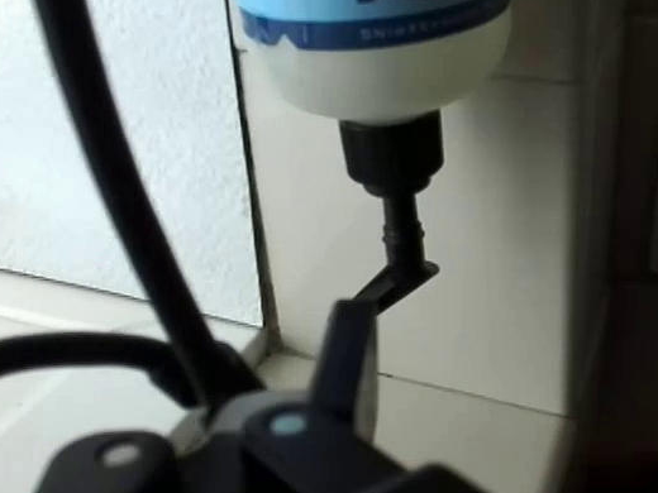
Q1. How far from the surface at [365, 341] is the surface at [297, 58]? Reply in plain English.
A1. The distance from the surface at [297, 58] to the surface at [365, 341] is 8.1 cm.

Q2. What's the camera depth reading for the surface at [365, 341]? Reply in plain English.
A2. The depth of the surface at [365, 341] is 14.1 cm.

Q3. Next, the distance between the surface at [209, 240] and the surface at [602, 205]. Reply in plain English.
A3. A straight line from the surface at [209, 240] to the surface at [602, 205] would be 13.9 cm long.

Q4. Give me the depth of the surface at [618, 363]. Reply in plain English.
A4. The surface at [618, 363] lies at roughly 39.5 cm from the camera.

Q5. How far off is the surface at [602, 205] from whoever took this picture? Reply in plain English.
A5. Along the camera's viewing axis, the surface at [602, 205] is 31.6 cm out.

